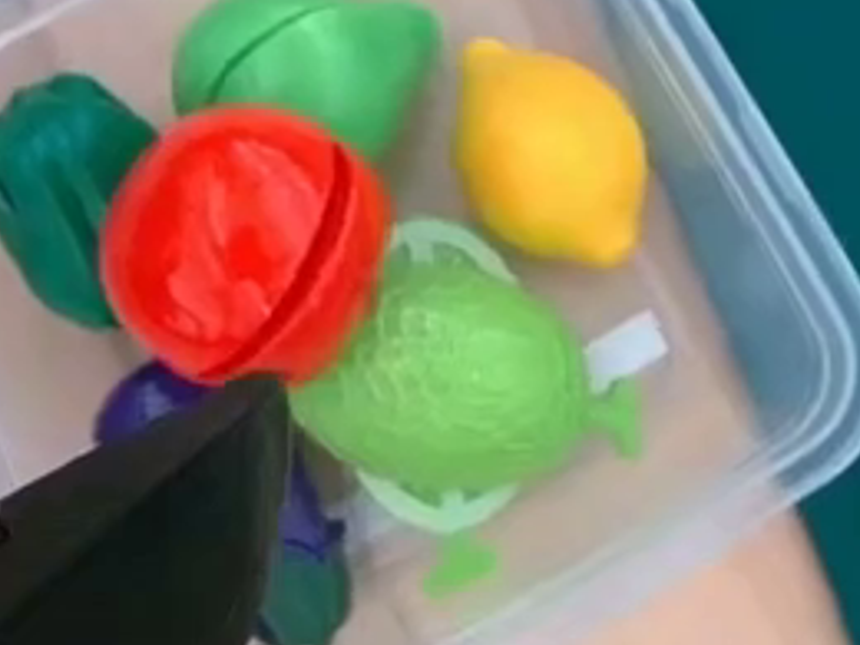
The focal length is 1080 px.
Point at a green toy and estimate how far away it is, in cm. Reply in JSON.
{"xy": [312, 51], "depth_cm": 23.0}
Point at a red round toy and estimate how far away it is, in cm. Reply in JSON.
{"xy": [246, 229], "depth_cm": 19.2}
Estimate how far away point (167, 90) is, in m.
0.275
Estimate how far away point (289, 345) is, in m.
0.195
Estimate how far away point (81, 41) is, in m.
0.276
